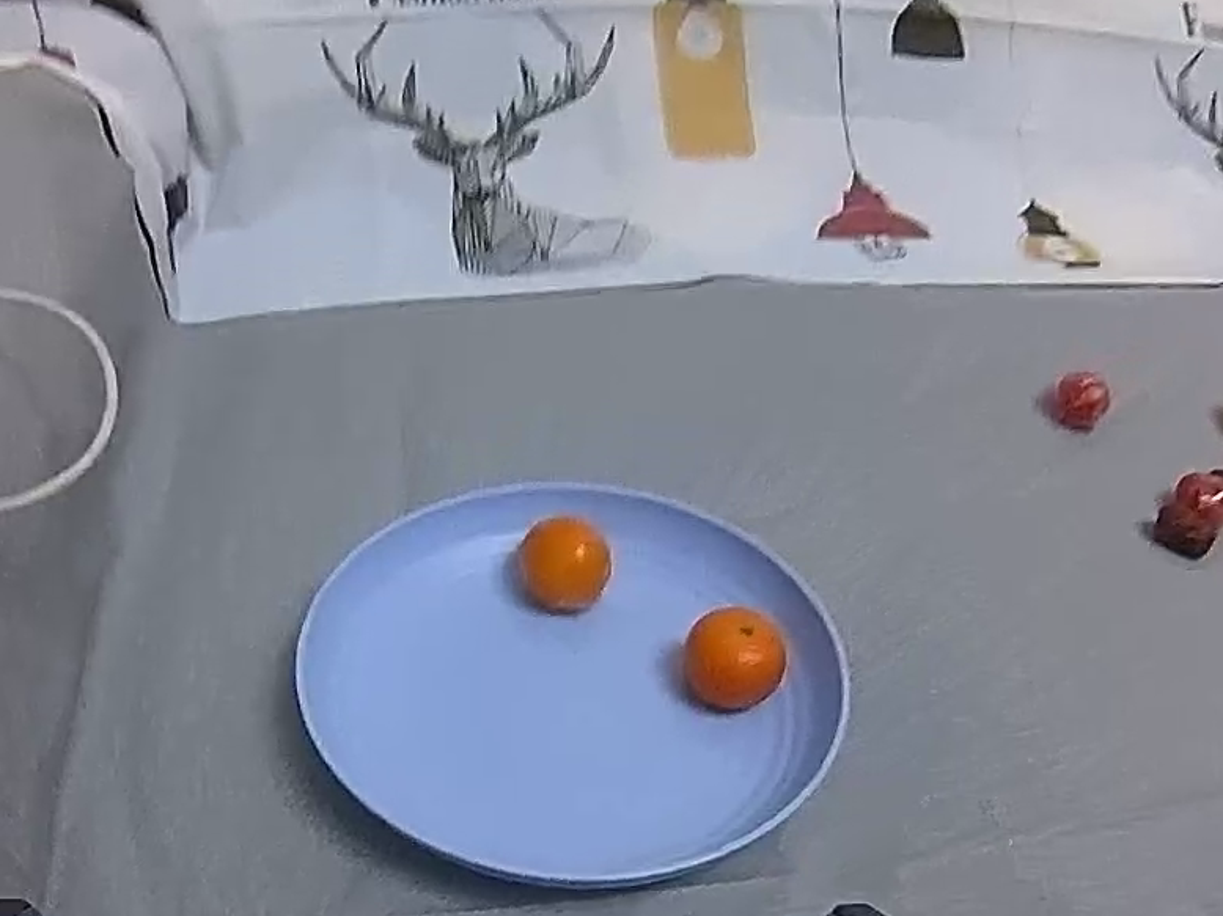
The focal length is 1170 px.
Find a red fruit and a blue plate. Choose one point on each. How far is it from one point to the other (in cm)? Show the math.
Red fruit: pixel (1082, 393), depth: about 54.9 cm
Blue plate: pixel (522, 742), depth: about 42.0 cm
Offset across the image: about 35.5 cm
Depth offset = 54.9 - 42.0 = 12.9 cm
Distance = sqrt(offset across the image^2 + depth offset^2) = sqrt(35.5^2 + 12.9^2) = 37.8 cm
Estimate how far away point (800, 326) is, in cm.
63.5
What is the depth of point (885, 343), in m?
0.620
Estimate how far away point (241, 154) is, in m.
0.688
